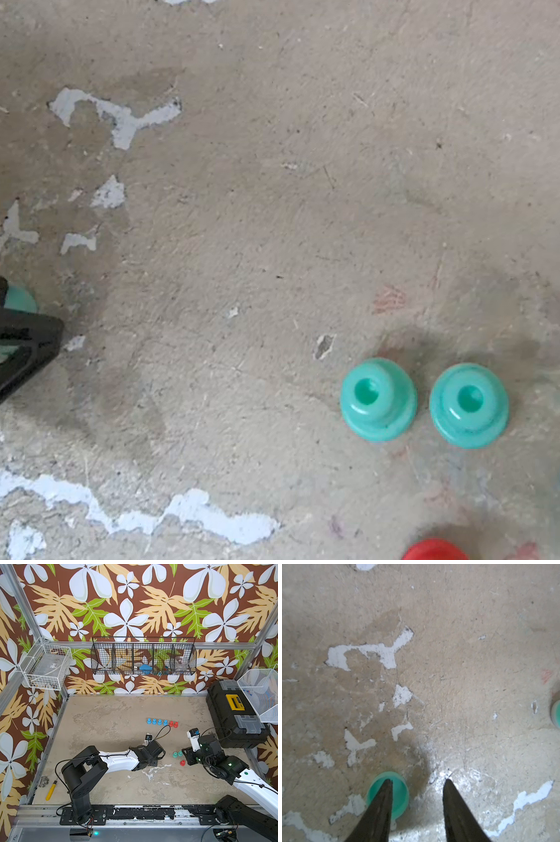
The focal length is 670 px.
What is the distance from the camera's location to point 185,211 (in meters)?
0.279

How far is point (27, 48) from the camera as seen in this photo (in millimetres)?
318

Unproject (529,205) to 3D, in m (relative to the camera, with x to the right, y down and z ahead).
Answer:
(0.095, -0.027, 0.245)

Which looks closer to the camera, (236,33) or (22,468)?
(22,468)

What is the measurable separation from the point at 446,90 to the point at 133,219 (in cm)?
13.8

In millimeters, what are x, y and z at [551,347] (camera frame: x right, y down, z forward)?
(97, 21, 232)

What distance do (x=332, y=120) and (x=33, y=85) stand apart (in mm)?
141

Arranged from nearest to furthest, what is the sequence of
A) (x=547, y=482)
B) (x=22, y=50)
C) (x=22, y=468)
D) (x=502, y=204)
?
(x=547, y=482), (x=502, y=204), (x=22, y=468), (x=22, y=50)

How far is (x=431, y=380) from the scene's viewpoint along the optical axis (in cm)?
24.0

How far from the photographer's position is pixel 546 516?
0.221 meters

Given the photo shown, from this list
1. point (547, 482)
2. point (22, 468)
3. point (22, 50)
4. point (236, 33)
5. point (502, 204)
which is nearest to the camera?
point (547, 482)

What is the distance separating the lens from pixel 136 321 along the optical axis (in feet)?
0.896

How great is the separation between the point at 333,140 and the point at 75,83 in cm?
12.4

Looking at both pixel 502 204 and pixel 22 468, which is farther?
pixel 22 468

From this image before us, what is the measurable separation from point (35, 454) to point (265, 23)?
0.189 m

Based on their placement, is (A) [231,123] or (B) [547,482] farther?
(A) [231,123]

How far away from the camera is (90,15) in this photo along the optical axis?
31.5 cm

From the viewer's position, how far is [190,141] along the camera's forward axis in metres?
0.286

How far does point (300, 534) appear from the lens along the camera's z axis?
240mm

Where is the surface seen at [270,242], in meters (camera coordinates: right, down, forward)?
(-0.002, -0.015, 0.267)

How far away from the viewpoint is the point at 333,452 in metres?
0.243

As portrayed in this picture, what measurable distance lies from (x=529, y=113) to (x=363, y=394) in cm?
12.4

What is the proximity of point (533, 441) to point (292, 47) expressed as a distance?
17.6 centimetres
